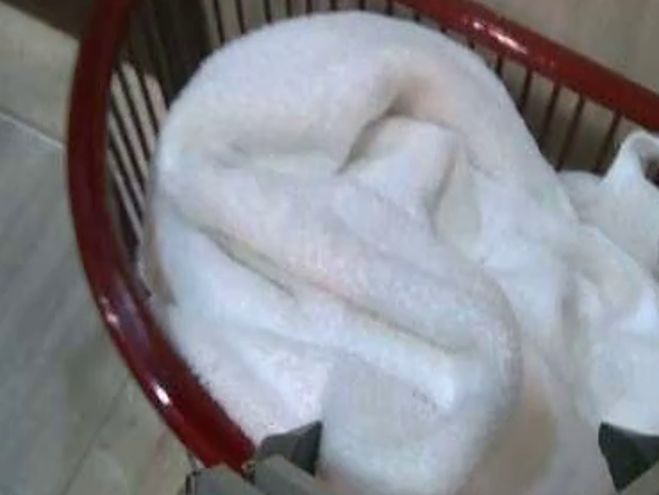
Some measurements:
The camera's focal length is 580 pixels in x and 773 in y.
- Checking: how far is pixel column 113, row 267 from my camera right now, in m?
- About 0.262 metres.
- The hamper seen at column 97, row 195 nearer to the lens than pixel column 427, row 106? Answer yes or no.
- Yes.
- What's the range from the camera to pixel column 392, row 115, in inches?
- It's roughly 13.0 inches from the lens.
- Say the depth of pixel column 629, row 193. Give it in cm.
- Looks like 32.3 centimetres.
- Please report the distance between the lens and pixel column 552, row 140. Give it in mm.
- Somewhere near 380 millimetres.
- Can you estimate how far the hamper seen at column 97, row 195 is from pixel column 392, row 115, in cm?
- I get 15.3 centimetres.
